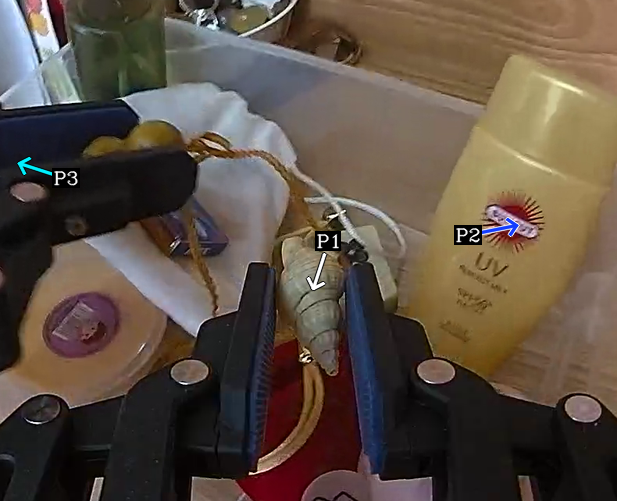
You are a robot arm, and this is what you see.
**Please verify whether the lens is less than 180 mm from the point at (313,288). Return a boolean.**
True

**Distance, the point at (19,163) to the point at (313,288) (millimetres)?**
~91 mm.

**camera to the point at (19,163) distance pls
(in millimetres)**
~120 mm.

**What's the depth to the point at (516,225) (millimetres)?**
~127 mm.

